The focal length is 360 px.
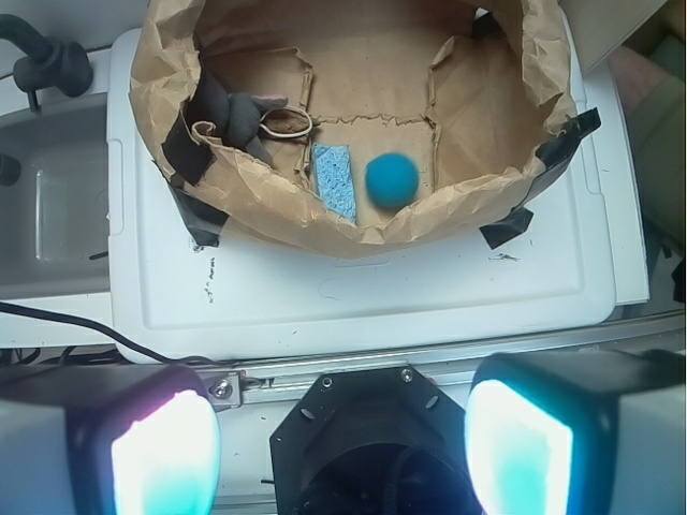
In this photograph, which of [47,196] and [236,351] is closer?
[236,351]

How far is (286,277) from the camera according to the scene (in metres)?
0.284

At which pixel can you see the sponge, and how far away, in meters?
(337, 182), 0.266 meters

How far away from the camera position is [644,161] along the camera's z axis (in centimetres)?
28.9

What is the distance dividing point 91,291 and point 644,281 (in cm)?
47.5

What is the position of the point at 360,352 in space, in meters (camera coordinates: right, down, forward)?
(0.026, 0.071, 0.279)

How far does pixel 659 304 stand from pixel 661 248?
4.8 cm

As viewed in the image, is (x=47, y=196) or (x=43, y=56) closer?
(x=43, y=56)

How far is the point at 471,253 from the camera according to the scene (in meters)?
0.282

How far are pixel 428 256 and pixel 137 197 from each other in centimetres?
24.7

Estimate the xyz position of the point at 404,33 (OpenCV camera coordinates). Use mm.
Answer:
(66, -196, 293)

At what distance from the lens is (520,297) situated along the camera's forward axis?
0.278 m

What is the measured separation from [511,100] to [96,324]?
386 mm

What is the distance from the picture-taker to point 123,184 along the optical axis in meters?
0.295

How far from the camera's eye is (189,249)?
289 millimetres

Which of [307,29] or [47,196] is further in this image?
[47,196]

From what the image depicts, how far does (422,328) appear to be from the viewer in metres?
0.277

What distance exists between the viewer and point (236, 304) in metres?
0.283
